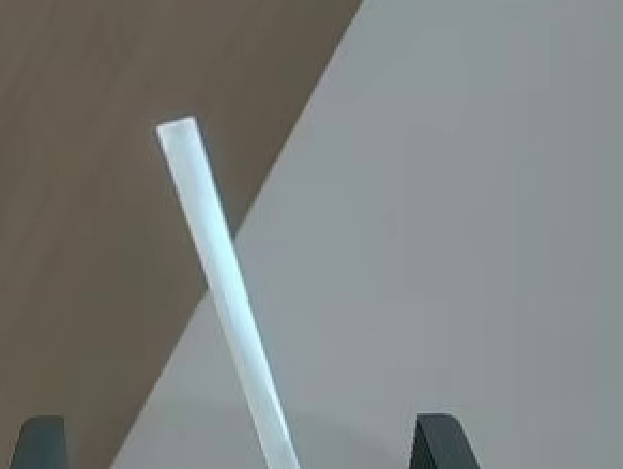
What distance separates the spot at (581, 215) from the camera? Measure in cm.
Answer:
about 67.9 cm
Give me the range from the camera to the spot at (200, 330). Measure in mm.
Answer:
about 738 mm
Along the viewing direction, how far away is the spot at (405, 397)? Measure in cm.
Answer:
about 69.9 cm
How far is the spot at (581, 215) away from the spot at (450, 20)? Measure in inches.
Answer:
about 7.6 in
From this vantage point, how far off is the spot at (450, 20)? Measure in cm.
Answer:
about 72.4 cm
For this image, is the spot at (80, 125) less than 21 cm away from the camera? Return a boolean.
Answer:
false
